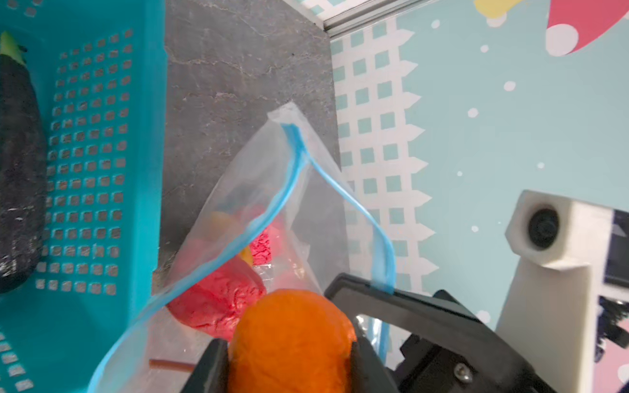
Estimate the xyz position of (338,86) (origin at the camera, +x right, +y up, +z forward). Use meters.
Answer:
(0.053, 0.234, 0.722)

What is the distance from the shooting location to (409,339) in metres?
0.185

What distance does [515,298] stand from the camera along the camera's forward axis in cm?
18.5

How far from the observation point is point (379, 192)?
0.682m

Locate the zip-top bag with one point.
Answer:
(268, 195)

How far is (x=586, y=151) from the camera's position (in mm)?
517

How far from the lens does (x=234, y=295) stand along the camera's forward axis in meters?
0.232

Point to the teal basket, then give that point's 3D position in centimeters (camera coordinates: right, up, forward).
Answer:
(97, 19), at (-15.8, 12.0, 21.3)

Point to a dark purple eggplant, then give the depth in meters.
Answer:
(10, 175), 0.184 meters

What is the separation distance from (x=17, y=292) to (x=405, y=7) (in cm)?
70.4

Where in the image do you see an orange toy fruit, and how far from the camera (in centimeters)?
[289,375], 7.8 centimeters

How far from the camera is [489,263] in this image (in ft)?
1.930

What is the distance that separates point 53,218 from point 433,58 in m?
0.631

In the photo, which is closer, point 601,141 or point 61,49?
point 61,49

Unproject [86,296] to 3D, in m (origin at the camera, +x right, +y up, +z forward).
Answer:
(-0.144, -0.059, 0.196)

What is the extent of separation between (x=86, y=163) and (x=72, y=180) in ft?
0.053

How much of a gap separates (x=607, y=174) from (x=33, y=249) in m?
0.681

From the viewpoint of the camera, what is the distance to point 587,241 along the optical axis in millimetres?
152

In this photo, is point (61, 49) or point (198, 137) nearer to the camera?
point (61, 49)

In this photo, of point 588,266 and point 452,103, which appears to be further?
point 452,103

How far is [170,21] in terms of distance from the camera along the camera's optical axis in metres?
0.334
